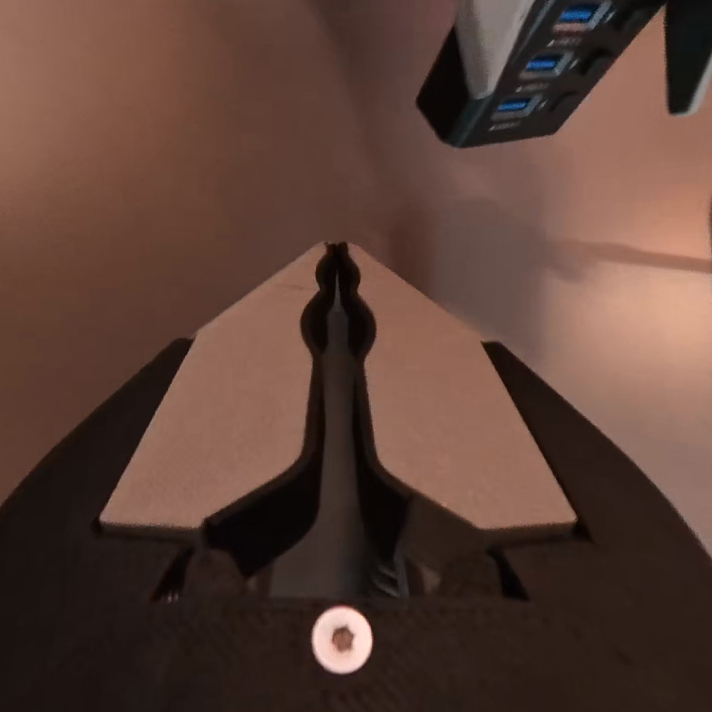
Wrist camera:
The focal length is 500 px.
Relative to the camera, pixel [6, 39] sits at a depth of 0.135 metres.
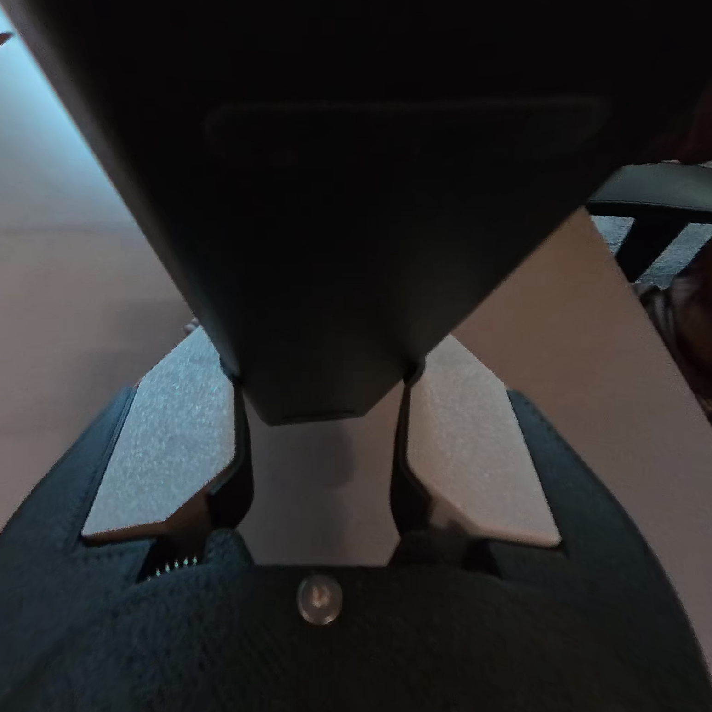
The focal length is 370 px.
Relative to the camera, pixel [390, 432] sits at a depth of 0.188 metres.
